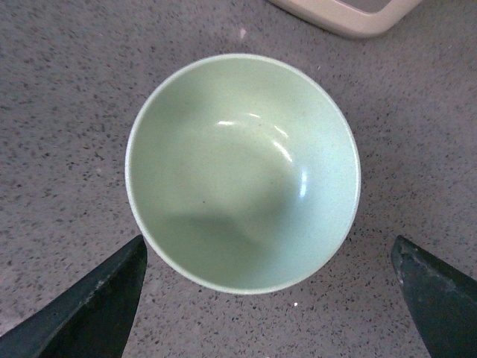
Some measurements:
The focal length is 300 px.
1. does the green bowl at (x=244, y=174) fall within 4.5 cm of gripper tips
Reply YES or NO.
NO
